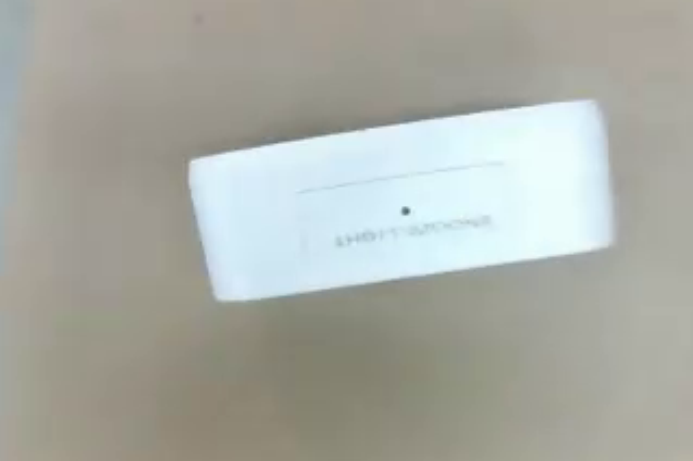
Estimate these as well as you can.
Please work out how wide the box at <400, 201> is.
roughly 0.047 m
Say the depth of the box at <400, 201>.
roughly 0.240 m
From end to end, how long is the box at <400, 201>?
roughly 0.134 m
